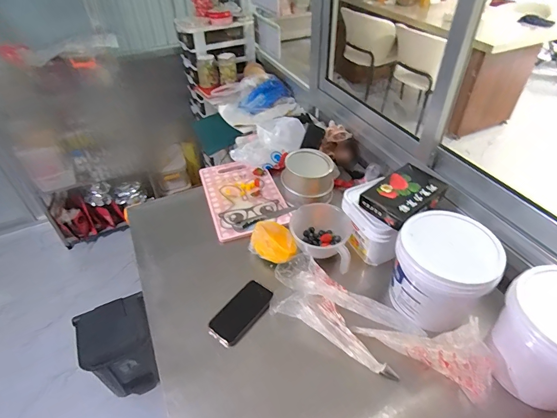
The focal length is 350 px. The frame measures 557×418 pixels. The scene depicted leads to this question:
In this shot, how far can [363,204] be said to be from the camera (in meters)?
0.840

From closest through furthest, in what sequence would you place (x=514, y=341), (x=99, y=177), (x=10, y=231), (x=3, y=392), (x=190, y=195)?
(x=514, y=341), (x=190, y=195), (x=3, y=392), (x=99, y=177), (x=10, y=231)

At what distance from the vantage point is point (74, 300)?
1.650 meters

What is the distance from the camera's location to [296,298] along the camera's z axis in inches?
30.45

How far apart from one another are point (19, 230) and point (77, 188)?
1.720 ft

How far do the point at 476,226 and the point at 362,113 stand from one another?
81.6 centimetres

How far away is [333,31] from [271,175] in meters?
0.540

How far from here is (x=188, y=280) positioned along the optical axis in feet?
2.948

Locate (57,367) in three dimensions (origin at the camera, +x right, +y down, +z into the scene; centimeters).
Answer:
(-90.2, 64.8, 143.9)

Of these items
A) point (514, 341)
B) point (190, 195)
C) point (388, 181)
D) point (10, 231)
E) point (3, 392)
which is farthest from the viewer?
point (10, 231)

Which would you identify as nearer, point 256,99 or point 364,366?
point 364,366

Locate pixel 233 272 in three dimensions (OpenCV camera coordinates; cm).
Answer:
(-11.5, 16.2, 90.0)

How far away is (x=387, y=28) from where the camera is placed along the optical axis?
2544 millimetres

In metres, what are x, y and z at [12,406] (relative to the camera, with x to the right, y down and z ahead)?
(-1.028, 0.763, 1.361)

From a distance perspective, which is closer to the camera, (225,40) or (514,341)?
(514,341)

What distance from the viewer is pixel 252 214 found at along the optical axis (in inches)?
40.36

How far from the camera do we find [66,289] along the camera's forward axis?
1714mm

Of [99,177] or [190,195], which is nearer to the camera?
[190,195]

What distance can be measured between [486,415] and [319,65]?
112.7 centimetres

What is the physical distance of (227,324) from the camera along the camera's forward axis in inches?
31.18

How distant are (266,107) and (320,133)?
0.470 meters

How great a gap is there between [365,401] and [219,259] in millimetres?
480

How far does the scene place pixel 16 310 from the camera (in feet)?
5.620
